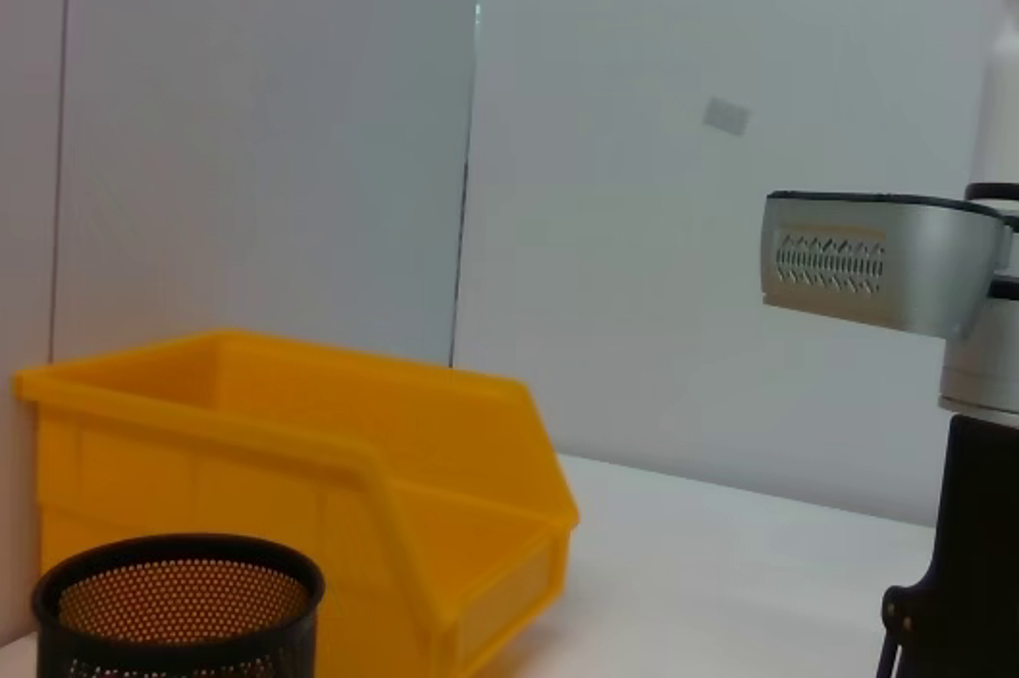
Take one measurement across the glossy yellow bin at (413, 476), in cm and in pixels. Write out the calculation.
Actual size ≈ 23.7 cm
Edges: (37, 462), (565, 554)
Apparent size = √((565 - 37)² + (554 - 462)²) = 536 px
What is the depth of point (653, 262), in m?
0.861
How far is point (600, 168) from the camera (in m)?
0.868
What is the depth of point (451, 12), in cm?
85.2
